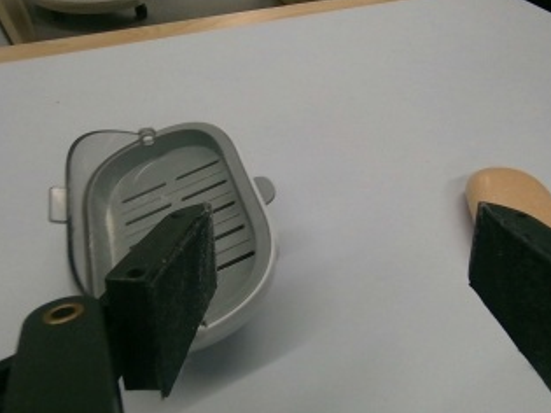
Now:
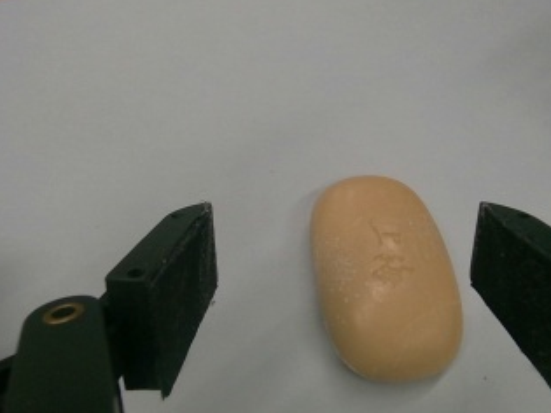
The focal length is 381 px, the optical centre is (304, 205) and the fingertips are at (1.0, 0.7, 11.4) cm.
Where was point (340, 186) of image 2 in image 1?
[482, 173]
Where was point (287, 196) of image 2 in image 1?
[438, 181]
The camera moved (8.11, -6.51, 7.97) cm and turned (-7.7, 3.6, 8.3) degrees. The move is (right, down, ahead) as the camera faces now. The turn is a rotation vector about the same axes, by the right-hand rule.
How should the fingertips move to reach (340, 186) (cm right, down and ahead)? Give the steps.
Match in image 1: (482, 173)
Lens distortion: small
With the camera's turn undone = (482, 173) rotated by (7.7, -3.6, -8.3) degrees = (448, 98)
Disparity in x = 448 − 340 = 108 px
Pixels from centre = 448 − 304 = 144 px
Depth = (focal length × move right − pixels from centre × move ahead) ÷ disparity = (381 × 8.11 − 144 × 7.97) ÷ 108 = (3089.91 − 1147.68) ÷ 108 = 1942.23 ÷ 108 = 18.0 cm
Right of the camera = (x − centre x) × depth ÷ focal length = (340 − 304) × 18.0 ÷ 381 = 1.7 cm
Down from the camera = (y − centre y) × depth ÷ focal length = (186 − 205) × 18.0 ÷ 381 = -0.9 cm
From the fingertips = (right, down, depth) − fingertips = (1.7, -0.9, 18.0) − (1.0, 0.7, 11.4) = (0.7, -1.6, 6.6) cm
If I closed now, would that point be between the fingertips? no
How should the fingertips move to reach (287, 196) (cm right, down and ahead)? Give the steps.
Match in image 1: (438, 181)
Lens distortion: small
With the camera's turn undone = (438, 181) rotated by (7.7, -3.6, -8.3) degrees = (406, 112)
Disparity in x = 406 − 287 = 119 px
Pixels from centre = 406 − 304 = 102 px
Depth = (focal length × move right − pixels from centre × move ahead) ÷ disparity = (381 × 8.11 − 102 × 7.97) ÷ 119 = (3089.91 − 812.94) ÷ 119 = 2276.97 ÷ 119 = 19.1 cm
Right of the camera = (x − centre x) × depth ÷ focal length = (287 − 304) × 19.1 ÷ 381 = -0.9 cm
Down from the camera = (y − centre y) × depth ÷ focal length = (196 − 205) × 19.1 ÷ 381 = -0.5 cm
From the fingertips = (right, down, depth) − fingertips = (-0.9, -0.5, 19.1) − (1.0, 0.7, 11.4) = (-1.9, -1.2, 7.7) cm
If I closed now, would that point be between the fingertips? no
